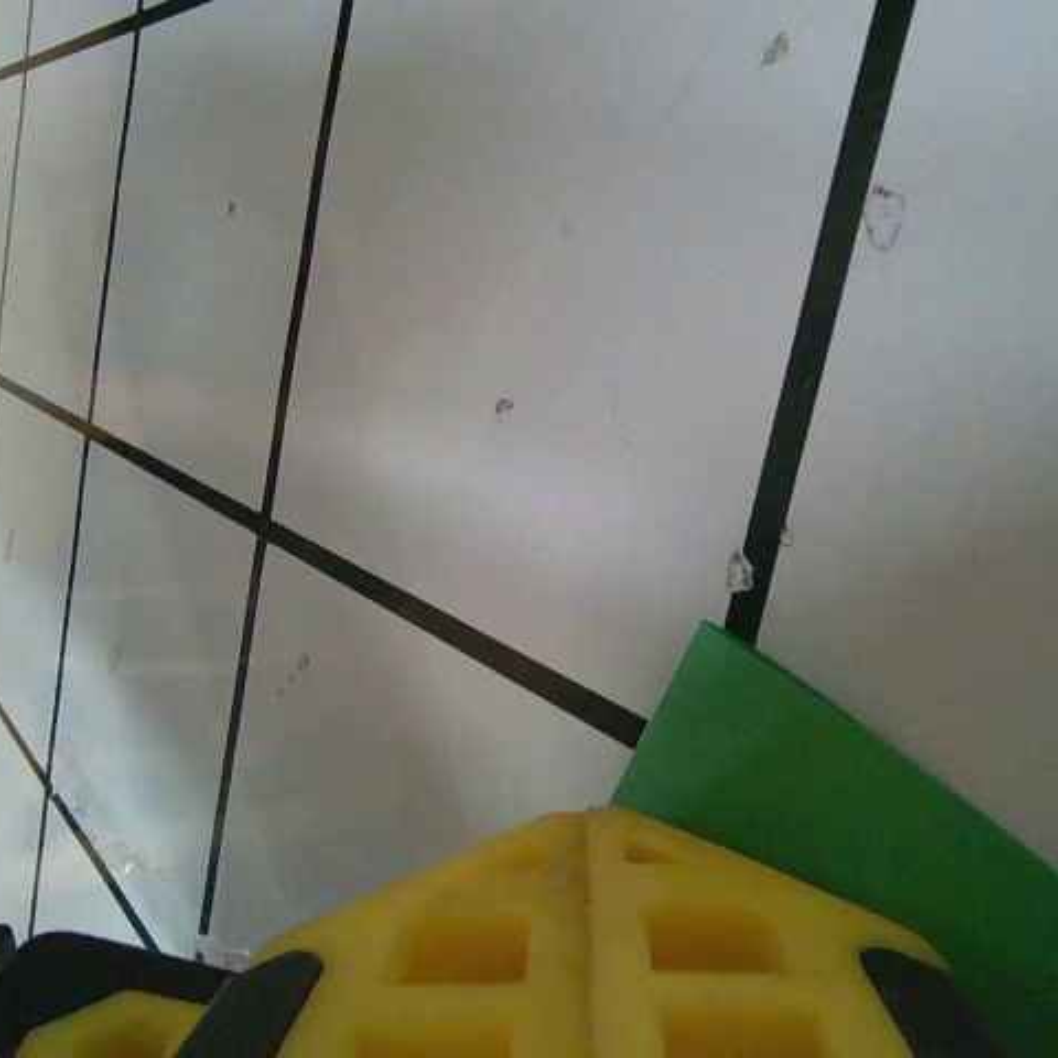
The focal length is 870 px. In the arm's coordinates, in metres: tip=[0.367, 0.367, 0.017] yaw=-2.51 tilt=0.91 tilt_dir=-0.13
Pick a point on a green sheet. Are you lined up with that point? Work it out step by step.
Green sheet: at (750, 761)
Spot straight below the gripper: (622, 848)
Error right in the picture ≈ 0.019 m
Error up in the picture ≈ 0.011 m
Picture right, in the arm's axes = (cos(yaw), sin(yaw)) = (cos(-2.51), sin(-2.51)) = (-0.807, -0.590)
Picture up, in the arm's axes = (-sin(yaw), cos(yaw)) = (0.590, -0.807)
Move = error right × picture right + error up × picture up = 0.019 × (-0.807, -0.590) + 0.011 × (0.590, -0.807) = (-0.009, -0.020) m
Target = tip + move = (0.367, 0.367) + (-0.009, -0.020) = (0.358, 0.347) m
Length of the move = √((-0.009)² + (-0.020)²) = 0.022 m
Lined up (within 0.02 m)? 0.022 ≥ 0.02, so no
